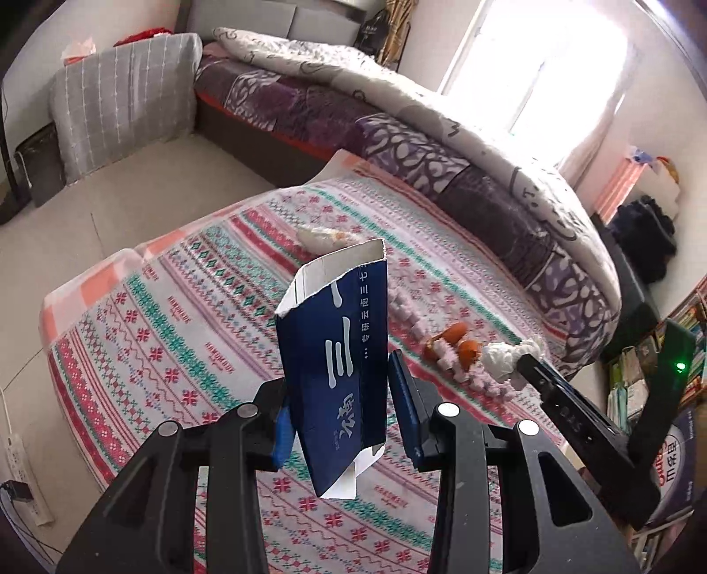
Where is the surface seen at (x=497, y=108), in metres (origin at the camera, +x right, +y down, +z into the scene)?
(1.369, -1.684, 1.792)

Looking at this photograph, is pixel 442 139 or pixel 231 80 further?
pixel 231 80

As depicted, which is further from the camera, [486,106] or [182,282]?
[486,106]

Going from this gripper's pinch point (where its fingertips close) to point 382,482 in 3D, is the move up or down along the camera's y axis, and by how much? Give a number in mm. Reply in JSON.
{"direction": "down", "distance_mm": 147}

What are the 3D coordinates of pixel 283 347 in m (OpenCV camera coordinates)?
(-0.018, 0.015, 0.073)

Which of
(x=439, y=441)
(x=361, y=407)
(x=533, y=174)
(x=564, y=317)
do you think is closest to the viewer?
(x=439, y=441)

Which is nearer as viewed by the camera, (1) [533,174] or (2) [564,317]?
(2) [564,317]

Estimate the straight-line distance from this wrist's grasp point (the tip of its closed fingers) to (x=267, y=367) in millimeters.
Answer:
149

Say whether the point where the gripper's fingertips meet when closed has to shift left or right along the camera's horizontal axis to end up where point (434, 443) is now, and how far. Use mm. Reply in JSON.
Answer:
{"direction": "right", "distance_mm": 24}

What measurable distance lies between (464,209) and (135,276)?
1.898 feet

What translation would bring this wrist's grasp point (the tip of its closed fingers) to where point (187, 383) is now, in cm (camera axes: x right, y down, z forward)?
(-15.2, 5.1, 8.4)

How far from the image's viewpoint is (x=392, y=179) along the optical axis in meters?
0.549

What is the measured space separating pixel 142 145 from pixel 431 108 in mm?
1162

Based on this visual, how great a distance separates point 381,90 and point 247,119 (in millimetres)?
441

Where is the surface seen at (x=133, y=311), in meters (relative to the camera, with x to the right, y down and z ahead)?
(-0.235, 0.020, 0.230)

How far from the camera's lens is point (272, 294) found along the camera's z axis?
30.1 centimetres

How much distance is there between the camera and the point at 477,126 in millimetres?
594

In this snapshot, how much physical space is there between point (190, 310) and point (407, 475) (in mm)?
281

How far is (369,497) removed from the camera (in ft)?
0.656

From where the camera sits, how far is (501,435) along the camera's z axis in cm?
6.6

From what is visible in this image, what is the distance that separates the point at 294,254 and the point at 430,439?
309 mm

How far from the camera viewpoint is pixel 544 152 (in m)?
1.739

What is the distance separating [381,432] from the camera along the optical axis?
0.115m

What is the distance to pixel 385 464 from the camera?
0.737ft

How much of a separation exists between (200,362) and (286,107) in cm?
72.5

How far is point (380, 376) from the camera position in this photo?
0.356 ft

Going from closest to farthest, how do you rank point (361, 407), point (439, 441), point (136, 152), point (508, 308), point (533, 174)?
1. point (439, 441)
2. point (361, 407)
3. point (508, 308)
4. point (533, 174)
5. point (136, 152)
